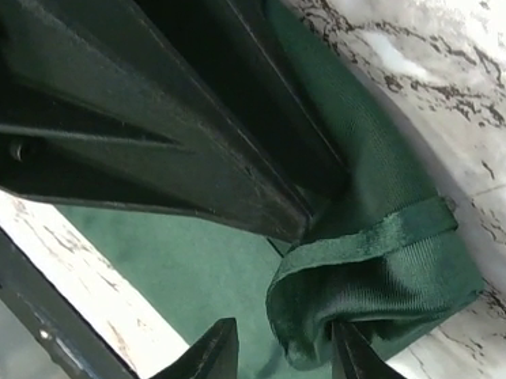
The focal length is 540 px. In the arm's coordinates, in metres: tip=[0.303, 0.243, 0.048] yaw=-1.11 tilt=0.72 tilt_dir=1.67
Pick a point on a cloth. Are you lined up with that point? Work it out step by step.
Cloth: pixel (385, 264)
Spot straight below the gripper: (292, 324)
Gap right in the picture ~ 0.023 m
Gap up in the picture ~ 0.026 m
Picture right, in the arm's axes = (cos(yaw), sin(yaw)) = (cos(-1.11), sin(-1.11)) = (0.445, -0.896)
Picture up, in the arm's axes = (-sin(yaw), cos(yaw)) = (0.896, 0.445)
Move = gap right * picture right + gap up * picture up = 0.023 * (0.445, -0.896) + 0.026 * (0.896, 0.445) = (0.034, -0.009) m
Target = tip + move = (0.303, 0.243) + (0.034, -0.009) = (0.337, 0.234) m
Distance to move = sqrt(0.034**2 + (-0.009)**2) = 0.035 m
Lined up (within 0.02 m)? 0.035 >= 0.02, so no
